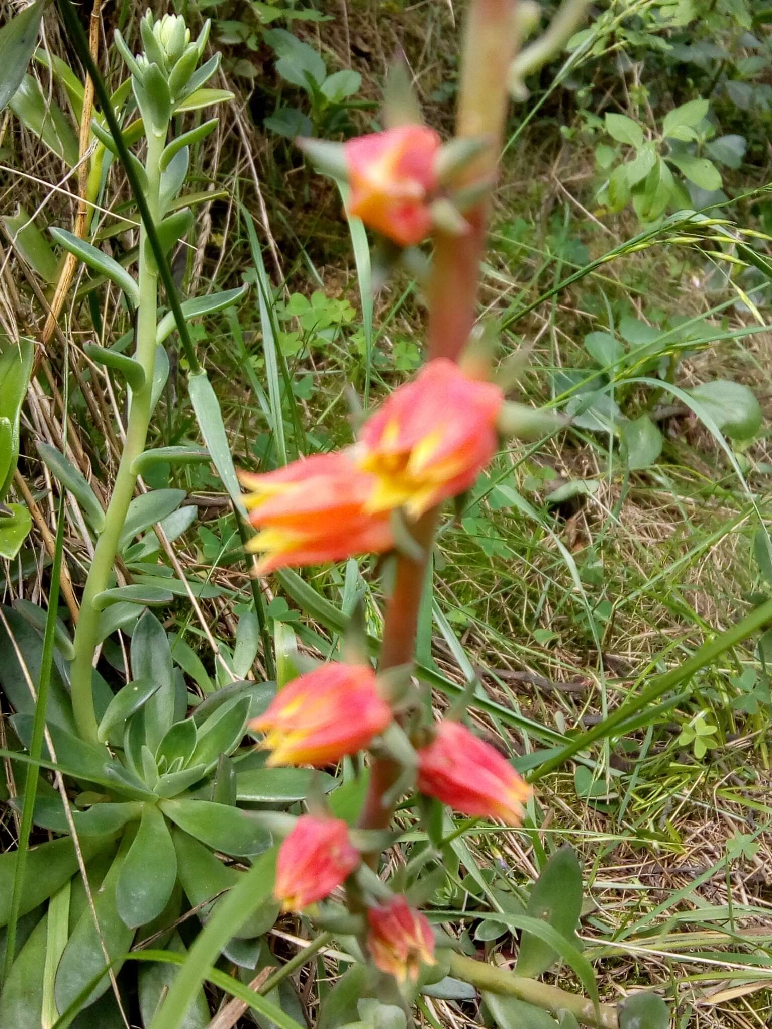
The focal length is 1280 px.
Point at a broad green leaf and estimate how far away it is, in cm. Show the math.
Pixel: (94, 942)
Edges: (63, 1011), (126, 846)
Size in the image = √((126 - 63)² + (1011 - 846)²) = 177 px
Actual size ≈ 5.0 cm
Distance from the camera = focal length × actual size / size in the image = 1280 × 5.0 / 177 = 36.2 cm
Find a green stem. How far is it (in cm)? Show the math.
Pixel: (124, 466)
Edges: (83, 738), (162, 133)
Size in the image = √((162 - 83)² + (738 - 133)²) = 610 px
Actual size ≈ 18.1 cm
Distance from the camera = focal length × actual size / size in the image = 1280 × 18.1 / 610 = 38.0 cm
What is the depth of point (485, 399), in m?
0.244
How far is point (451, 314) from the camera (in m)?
0.247
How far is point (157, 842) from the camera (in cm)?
36.9
